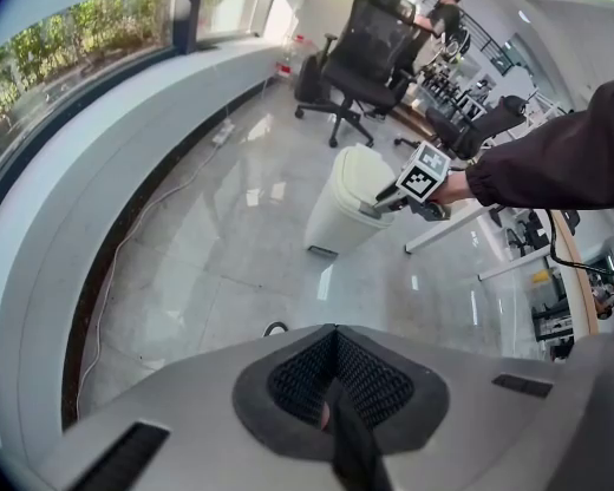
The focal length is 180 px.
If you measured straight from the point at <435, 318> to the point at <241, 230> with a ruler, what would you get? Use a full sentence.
The distance separating the point at <435, 318> and the point at <241, 230> is roughly 1.100 m.
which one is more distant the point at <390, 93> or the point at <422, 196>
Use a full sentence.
Of the point at <390, 93> and the point at <422, 196>, the camera is farther from the point at <390, 93>.
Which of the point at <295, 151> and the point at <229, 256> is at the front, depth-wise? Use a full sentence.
Of the point at <295, 151> and the point at <229, 256>, the shallower in depth is the point at <229, 256>.
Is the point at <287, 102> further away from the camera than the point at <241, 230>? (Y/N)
Y.
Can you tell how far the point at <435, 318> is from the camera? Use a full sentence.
The point at <435, 318> lies at roughly 0.823 m from the camera.
